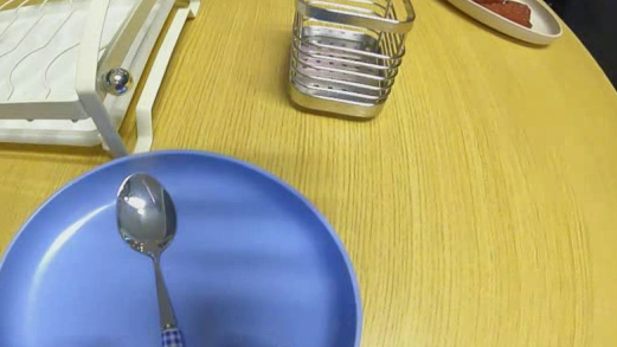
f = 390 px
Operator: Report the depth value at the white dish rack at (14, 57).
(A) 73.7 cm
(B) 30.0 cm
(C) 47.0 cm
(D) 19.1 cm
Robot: (B)
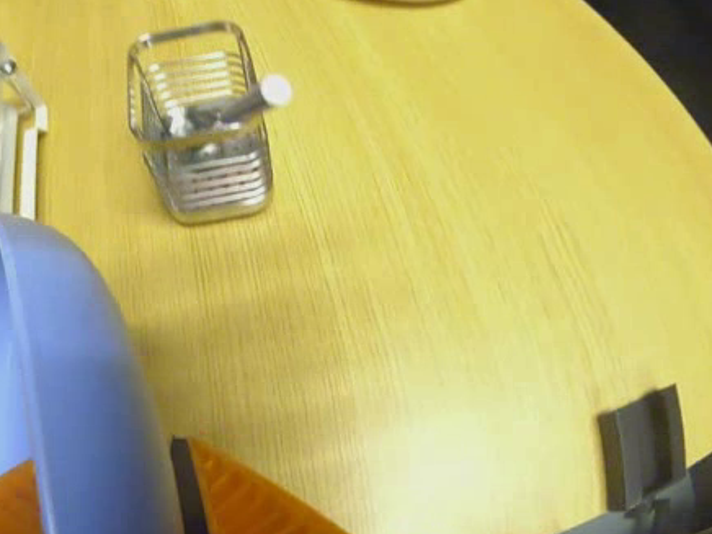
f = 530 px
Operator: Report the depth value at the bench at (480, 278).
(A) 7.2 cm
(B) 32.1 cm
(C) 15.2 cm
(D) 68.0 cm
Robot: (B)
